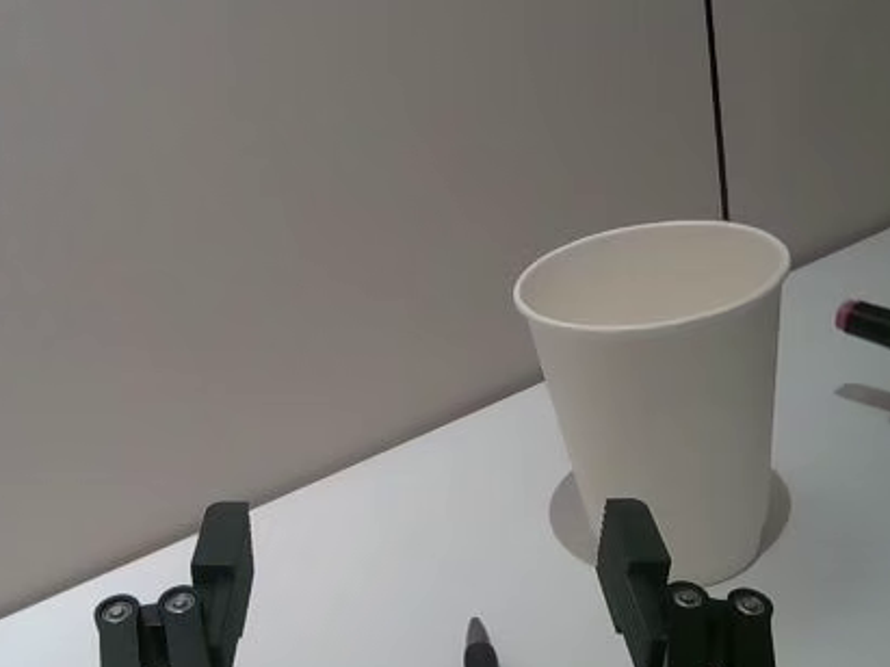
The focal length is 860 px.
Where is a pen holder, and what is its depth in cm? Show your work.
Location: (663, 382)
Edges: (548, 390), (773, 406)
Apparent span = sqrt((773 - 548)^2 + (406 - 390)^2) = 226 px
True span: about 7.3 cm
Distance = focal length * true span / apparent span = 860 * 7.3 / 226 = 27.8 cm
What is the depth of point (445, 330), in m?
0.442
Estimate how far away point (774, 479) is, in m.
0.347
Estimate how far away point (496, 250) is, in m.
0.438
